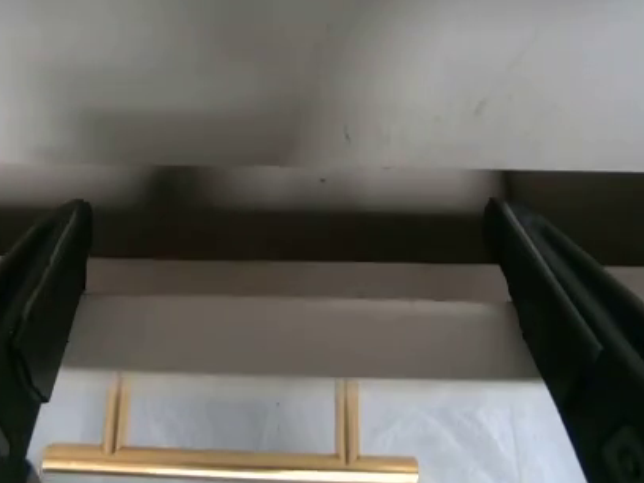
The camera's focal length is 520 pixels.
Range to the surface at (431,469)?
Estimated at 23.8 inches.

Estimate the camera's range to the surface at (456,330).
About 4.7 inches.

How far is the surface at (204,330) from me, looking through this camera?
I'd say 4.6 inches.

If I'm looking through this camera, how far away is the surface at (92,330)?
4.4 inches or so.

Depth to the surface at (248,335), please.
Depth: 4.6 inches.

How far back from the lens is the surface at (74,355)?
The surface at (74,355) sits about 4.4 inches away.

